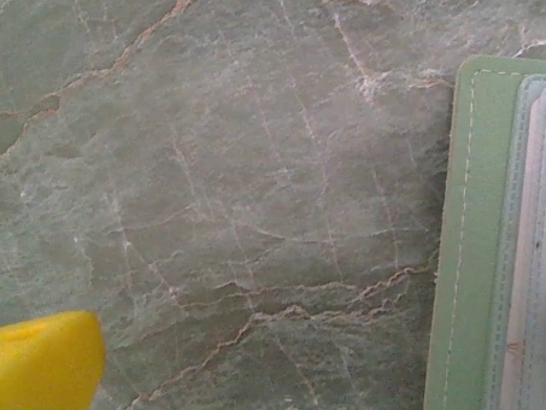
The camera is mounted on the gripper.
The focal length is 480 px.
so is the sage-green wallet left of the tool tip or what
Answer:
no
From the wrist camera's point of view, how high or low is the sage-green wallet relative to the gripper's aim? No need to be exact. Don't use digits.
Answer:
four centimetres up
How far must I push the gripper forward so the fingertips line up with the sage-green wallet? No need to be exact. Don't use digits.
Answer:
three centimetres
